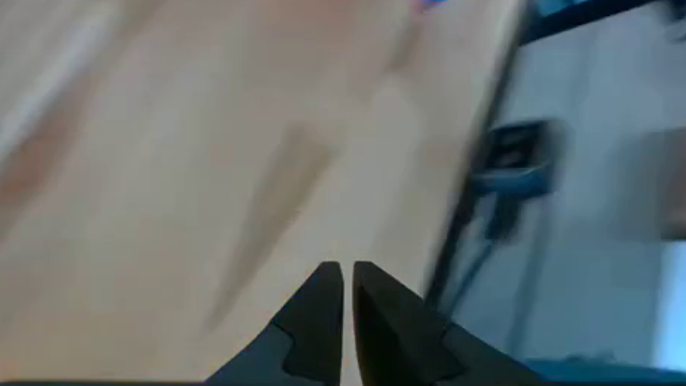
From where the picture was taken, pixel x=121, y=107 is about 193 mm away.
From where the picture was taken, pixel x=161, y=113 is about 204 mm away.
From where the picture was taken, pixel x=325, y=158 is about 264 mm away.
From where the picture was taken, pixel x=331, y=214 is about 263 mm away.
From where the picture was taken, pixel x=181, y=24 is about 214 mm away.
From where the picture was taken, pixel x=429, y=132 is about 324 mm away.
